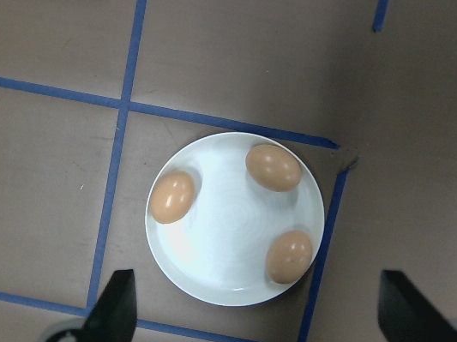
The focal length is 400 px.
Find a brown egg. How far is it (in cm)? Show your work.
Location: (291, 253)
Endpoints: (288, 231), (288, 283)
Size in pixels = 283 - 231 = 52 px
Actual size ~ 5.6 cm
Distance = focal length * actual size / size in pixels = 400 * 5.6 / 52 = 43.1 cm
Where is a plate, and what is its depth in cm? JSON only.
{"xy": [210, 253], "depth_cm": 45.9}
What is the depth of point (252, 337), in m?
0.479
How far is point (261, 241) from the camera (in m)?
0.454
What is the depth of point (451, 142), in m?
0.443
